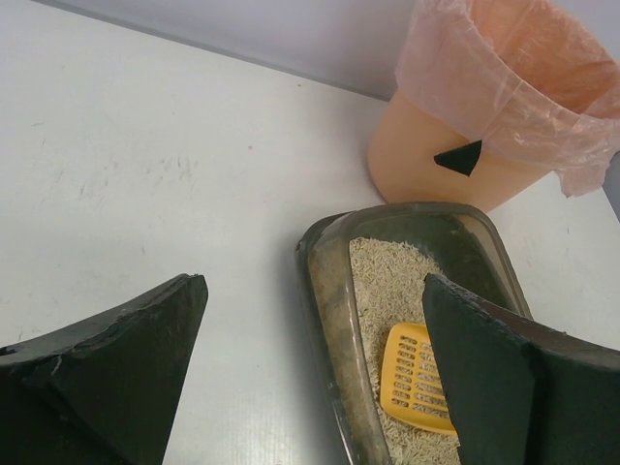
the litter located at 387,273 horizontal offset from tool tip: right: 9.6 centimetres
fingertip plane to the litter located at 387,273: 19.1 centimetres
